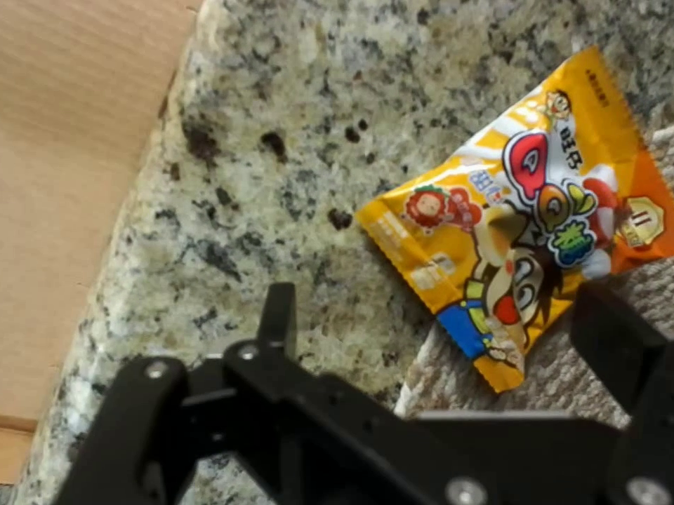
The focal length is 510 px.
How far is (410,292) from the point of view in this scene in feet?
0.666

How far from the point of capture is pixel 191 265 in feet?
0.562

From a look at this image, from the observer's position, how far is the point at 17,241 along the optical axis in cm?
25.1

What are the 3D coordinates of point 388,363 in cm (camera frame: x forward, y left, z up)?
(20.5, -2.1, -4.4)

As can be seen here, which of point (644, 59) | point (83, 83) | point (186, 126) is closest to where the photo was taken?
point (186, 126)

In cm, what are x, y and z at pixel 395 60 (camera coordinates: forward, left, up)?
(18.5, -2.1, 6.9)

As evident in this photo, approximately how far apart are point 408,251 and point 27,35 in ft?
0.665

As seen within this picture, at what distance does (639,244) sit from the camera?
20.9 cm

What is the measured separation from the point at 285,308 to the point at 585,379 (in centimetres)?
17.1

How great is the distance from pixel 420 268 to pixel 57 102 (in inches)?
7.49

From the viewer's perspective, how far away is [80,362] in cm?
16.8

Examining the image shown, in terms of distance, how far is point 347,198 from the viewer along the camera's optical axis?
187 millimetres

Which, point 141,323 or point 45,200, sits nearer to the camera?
point 141,323

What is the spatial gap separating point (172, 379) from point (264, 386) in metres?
0.019

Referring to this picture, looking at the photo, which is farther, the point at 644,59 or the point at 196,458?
the point at 644,59

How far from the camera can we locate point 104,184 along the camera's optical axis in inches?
10.22

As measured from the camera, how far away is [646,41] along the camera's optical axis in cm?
22.4
